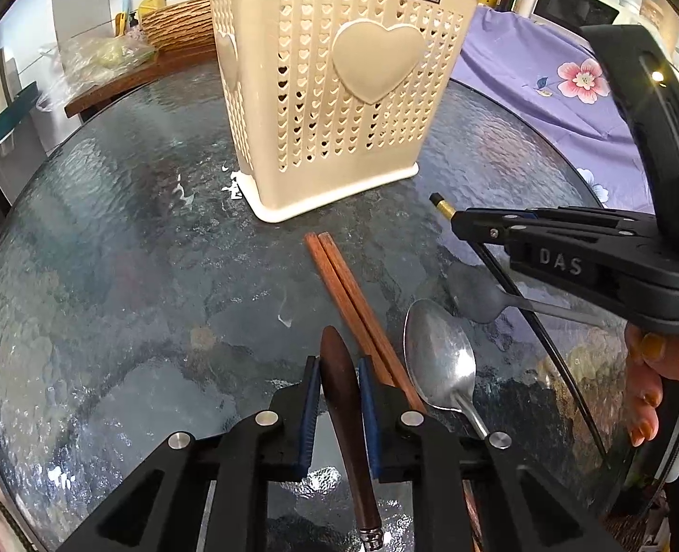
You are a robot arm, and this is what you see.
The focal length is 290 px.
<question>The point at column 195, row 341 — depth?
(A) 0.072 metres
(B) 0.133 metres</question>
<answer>(B) 0.133 metres</answer>
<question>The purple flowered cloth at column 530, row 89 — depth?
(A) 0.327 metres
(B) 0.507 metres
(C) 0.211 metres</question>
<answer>(B) 0.507 metres</answer>
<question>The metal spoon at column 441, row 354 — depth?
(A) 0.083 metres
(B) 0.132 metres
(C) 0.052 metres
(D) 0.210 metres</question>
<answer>(B) 0.132 metres</answer>
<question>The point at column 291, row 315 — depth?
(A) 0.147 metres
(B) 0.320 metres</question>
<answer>(A) 0.147 metres</answer>
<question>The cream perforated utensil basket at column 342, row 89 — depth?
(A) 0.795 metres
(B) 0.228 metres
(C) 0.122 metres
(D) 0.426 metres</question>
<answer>(C) 0.122 metres</answer>
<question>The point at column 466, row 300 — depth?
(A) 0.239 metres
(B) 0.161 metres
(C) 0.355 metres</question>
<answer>(B) 0.161 metres</answer>
